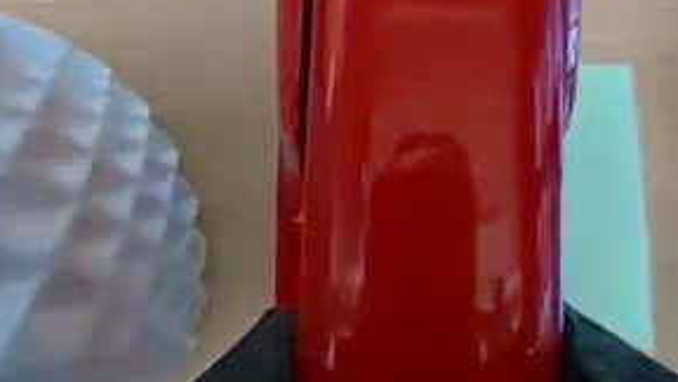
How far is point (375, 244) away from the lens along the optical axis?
3.23 inches

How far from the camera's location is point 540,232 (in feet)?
0.27

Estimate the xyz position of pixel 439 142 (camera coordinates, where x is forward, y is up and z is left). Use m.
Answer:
(0.082, 0.005, -0.011)

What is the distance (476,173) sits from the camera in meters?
0.08

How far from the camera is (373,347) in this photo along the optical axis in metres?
0.08

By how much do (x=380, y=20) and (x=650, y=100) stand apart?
0.415ft

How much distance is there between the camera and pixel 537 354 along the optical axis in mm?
81

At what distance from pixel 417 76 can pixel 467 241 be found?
0.061 feet

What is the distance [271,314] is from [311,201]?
0.02 meters

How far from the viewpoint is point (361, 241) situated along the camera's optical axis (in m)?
0.08

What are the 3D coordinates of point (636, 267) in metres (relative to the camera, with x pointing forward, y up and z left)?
(0.148, -0.015, -0.059)

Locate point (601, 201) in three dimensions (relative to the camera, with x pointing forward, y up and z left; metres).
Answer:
(0.149, -0.002, -0.052)

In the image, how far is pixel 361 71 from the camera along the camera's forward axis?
0.08 meters

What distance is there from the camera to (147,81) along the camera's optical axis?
0.19 metres

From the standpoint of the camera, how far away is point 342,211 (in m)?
0.08

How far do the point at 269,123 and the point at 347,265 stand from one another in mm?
110
